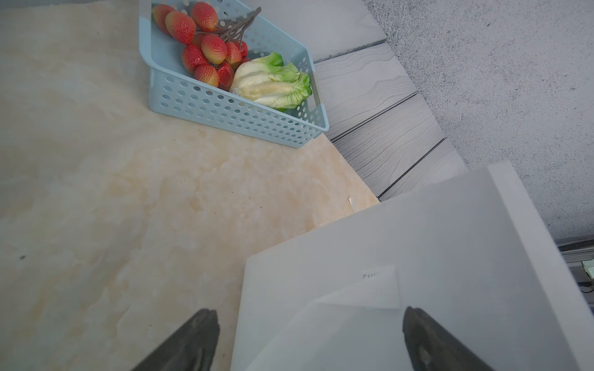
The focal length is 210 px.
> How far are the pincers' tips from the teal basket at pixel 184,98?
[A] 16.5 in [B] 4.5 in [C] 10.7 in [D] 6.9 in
[C]
